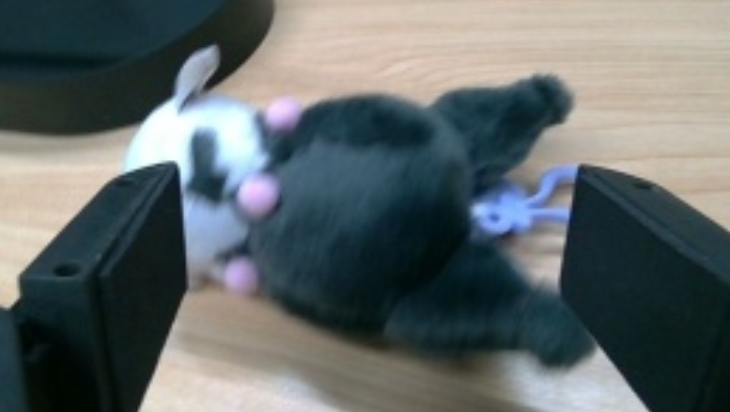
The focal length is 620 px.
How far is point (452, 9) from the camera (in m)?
0.276
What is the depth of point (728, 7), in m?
0.240
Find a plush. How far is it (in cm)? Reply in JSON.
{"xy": [359, 246], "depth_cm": 14.4}
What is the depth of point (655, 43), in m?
0.233
